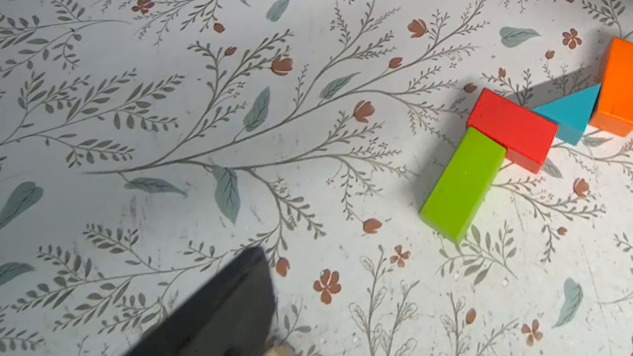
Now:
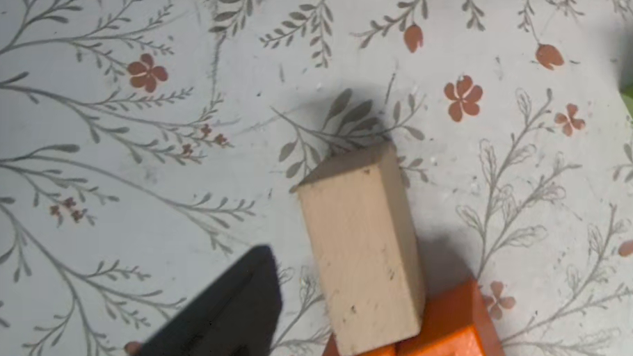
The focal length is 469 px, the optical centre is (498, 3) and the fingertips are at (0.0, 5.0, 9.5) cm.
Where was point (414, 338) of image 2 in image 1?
out of view
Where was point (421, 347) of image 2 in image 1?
out of view
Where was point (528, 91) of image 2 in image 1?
[367, 254]
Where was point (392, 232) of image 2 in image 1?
out of view
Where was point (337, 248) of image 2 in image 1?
out of view
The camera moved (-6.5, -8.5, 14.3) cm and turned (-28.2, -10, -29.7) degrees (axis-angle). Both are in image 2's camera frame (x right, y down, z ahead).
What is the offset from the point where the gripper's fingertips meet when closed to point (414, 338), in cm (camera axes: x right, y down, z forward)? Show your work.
Same point in image 1: out of view, so can't triangulate
Depth by eye ~ 16.8 cm
Right of the camera ~ -3.0 cm
Down from the camera ~ 11.3 cm
From the fingertips = (right, down, depth) - fingertips = (-3.0, 11.3, 16.8) - (0.0, 5.0, 9.5) = (-3.0, 6.3, 7.3) cm
Between the fingers? no
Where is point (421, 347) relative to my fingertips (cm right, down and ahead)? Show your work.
Same point in image 1: out of view, so can't triangulate
Depth by eye ~ 16.4 cm
Right of the camera ~ -2.7 cm
Down from the camera ~ 11.3 cm
From the fingertips = (right, down, depth) - fingertips = (-2.7, 11.3, 16.4) - (0.0, 5.0, 9.5) = (-2.7, 6.3, 6.9) cm
Between the fingers? no
